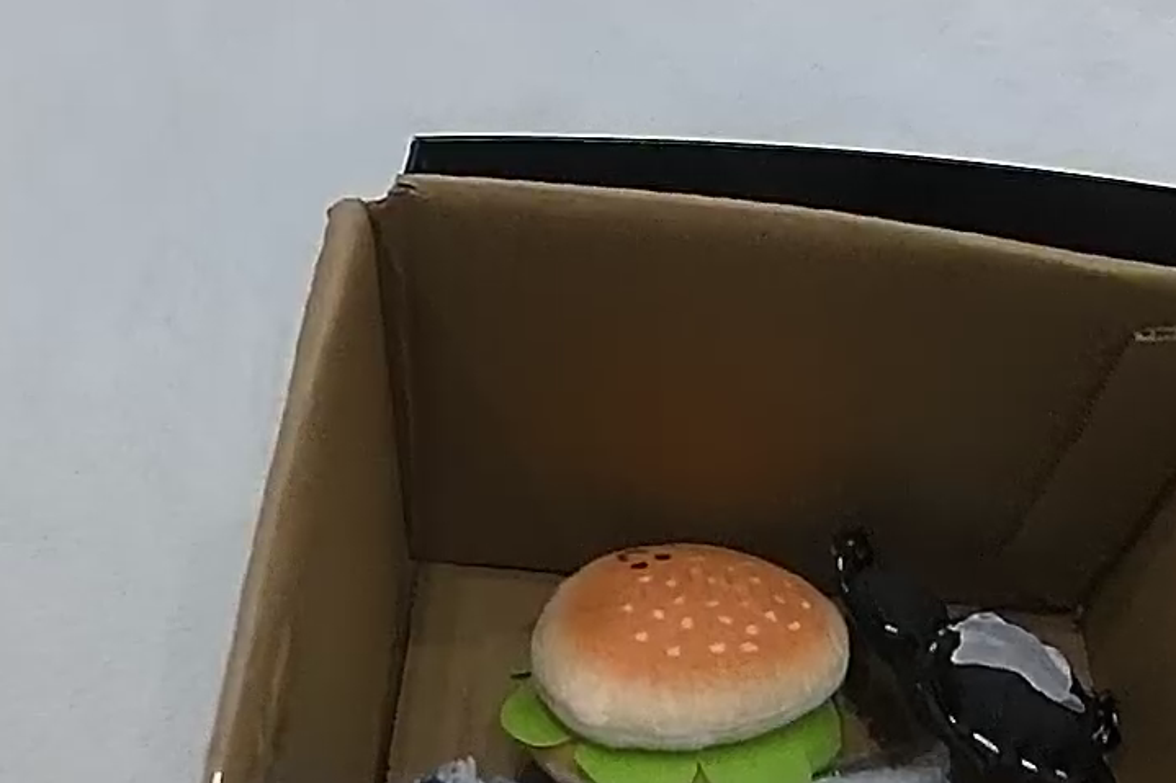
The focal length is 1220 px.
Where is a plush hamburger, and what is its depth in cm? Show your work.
Pixel: (676, 666)
Edge pixels: (531, 673), (843, 677)
Span in the image = sqrt((843 - 531)**2 + (677 - 673)**2) = 312 px
Real span ~ 4.8 cm
Distance from the camera = focal length * real span / span in the image = 1220 * 4.8 / 312 = 18.8 cm
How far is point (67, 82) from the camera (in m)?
0.364
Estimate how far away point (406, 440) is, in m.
0.198
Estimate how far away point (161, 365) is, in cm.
28.7
